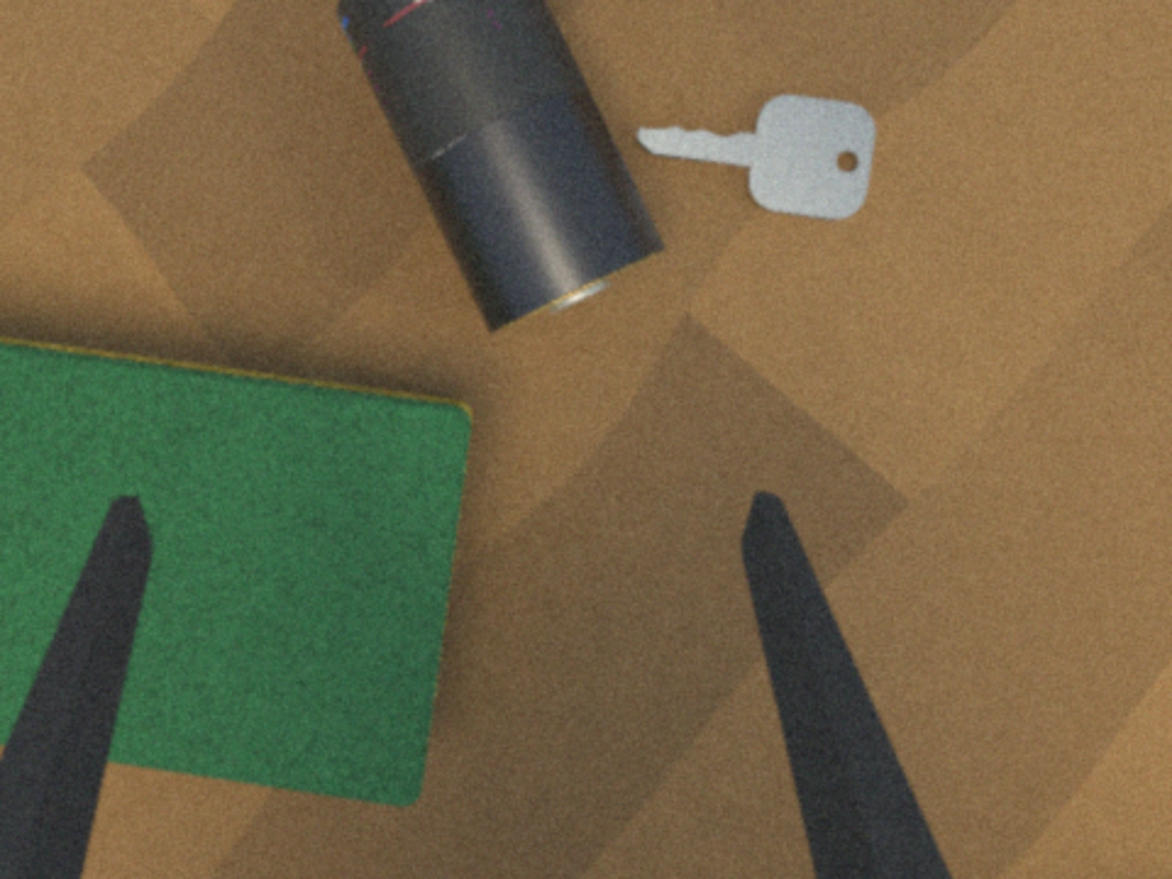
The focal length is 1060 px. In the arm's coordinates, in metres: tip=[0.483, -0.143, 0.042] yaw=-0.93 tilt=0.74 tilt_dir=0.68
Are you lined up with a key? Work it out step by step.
Key: pixel (787, 155)
Going straight down, the gripper lands at: (456, 474)
Gap right in the picture ≈ 0.060 m
Gap up in the picture ≈ 0.055 m
Picture right, in the arm's axes = (cos(yaw), sin(yaw)) = (cos(-0.93), sin(-0.93)) = (0.598, -0.802)
Picture up, in the arm's axes = (-sin(yaw), cos(yaw)) = (0.802, 0.598)
Move = gap right × picture right + gap up × picture up = 0.060 × (0.598, -0.802) + 0.055 × (0.802, 0.598) = (0.080, -0.015) m
New position = tip + move = (0.483, -0.143) + (0.080, -0.015) = (0.563, -0.158) m
Length of the move = √(0.080² + (-0.015)²) = 0.081 m
Lined up (within 0.02 m)? 0.081 ≥ 0.02, so no
